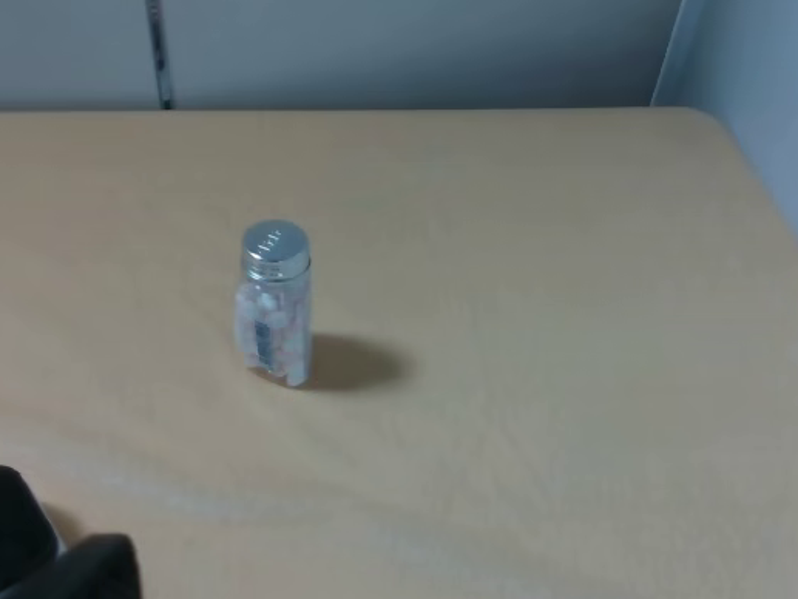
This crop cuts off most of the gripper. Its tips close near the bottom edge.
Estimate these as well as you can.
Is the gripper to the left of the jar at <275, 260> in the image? no
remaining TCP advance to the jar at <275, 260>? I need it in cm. 32.0 centimetres
